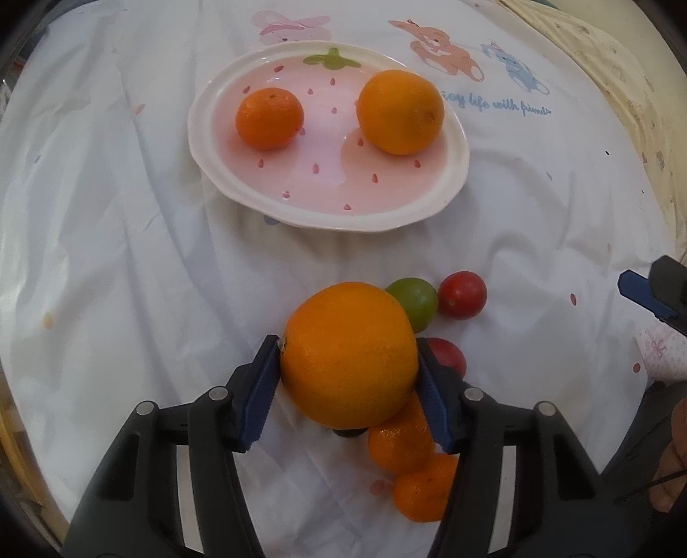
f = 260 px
the small mandarin at (x=269, y=119) compared to the white cartoon-printed cloth at (x=129, y=258), nearer - The white cartoon-printed cloth.
the red round fruit at (x=462, y=295) distance to camera - 142 mm.
the spot at pixel (x=467, y=438) range from camera - 58 mm.
line length the small green round fruit at (x=415, y=301) to the white cartoon-printed cloth at (x=129, y=258) - 160 mm.
